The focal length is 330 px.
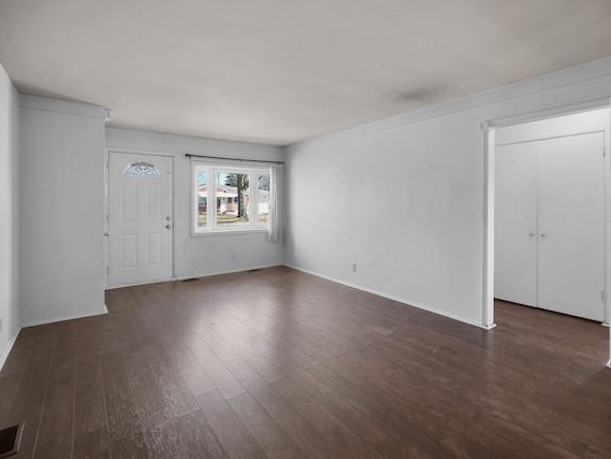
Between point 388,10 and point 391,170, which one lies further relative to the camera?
point 391,170

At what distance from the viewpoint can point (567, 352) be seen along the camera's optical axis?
286 centimetres

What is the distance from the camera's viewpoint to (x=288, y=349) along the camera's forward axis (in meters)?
3.00

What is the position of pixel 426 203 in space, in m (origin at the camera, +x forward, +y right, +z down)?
(4.03, 1.51, -0.32)

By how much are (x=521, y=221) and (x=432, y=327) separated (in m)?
1.97

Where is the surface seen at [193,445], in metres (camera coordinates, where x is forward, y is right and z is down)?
(1.82, -0.61, 1.19)

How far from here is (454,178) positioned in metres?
3.71

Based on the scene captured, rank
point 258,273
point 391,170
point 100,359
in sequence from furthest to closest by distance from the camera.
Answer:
1. point 258,273
2. point 391,170
3. point 100,359

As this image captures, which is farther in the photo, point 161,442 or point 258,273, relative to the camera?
point 258,273

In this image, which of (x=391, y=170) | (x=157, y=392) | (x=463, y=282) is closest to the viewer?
(x=157, y=392)

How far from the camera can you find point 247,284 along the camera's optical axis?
5.44 m

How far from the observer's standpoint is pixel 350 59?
263cm

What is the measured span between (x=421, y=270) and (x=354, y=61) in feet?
8.57

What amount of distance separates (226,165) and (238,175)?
0.42m

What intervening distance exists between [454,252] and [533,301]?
1.39m

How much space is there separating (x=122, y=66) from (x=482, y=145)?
3.50m

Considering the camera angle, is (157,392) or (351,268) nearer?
(157,392)

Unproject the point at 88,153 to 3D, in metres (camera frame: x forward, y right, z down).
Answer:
(3.91, -2.53, -0.89)

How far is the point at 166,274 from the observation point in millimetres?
5716

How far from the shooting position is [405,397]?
224 cm

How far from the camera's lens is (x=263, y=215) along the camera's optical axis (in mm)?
6958

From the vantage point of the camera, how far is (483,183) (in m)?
3.42

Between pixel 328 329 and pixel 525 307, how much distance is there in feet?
8.68
